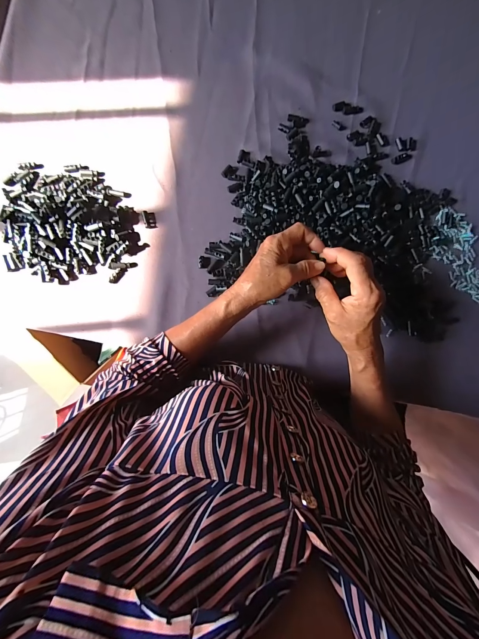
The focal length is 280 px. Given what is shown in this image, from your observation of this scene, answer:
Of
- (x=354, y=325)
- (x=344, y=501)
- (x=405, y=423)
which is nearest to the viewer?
(x=344, y=501)

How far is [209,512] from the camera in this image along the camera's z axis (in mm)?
168

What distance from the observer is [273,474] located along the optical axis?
203 millimetres

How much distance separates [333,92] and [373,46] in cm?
11.3

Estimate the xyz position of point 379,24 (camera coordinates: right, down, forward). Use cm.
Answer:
(22.4, -47.4, 44.5)

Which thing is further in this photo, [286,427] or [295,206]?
[295,206]

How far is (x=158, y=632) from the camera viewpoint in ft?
0.370

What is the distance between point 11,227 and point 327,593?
50.9 cm

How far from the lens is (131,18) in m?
0.415

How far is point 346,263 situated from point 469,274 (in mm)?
284

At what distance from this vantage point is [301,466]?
222 millimetres

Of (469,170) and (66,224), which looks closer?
(66,224)

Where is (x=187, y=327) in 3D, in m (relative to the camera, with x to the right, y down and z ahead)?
(-0.063, 0.009, 0.334)

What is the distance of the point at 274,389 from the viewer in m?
0.346

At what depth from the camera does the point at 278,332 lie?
1.382 feet

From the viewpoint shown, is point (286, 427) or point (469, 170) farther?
point (469, 170)

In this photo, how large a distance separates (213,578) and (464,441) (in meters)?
0.624

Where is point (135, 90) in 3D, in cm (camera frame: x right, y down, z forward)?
(-15.5, -33.9, 41.2)

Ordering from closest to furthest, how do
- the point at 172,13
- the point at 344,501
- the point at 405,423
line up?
the point at 344,501 → the point at 172,13 → the point at 405,423

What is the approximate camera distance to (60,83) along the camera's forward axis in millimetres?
405

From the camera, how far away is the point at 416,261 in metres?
0.435

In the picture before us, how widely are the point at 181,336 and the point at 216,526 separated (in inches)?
7.92

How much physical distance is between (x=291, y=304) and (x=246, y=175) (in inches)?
8.04
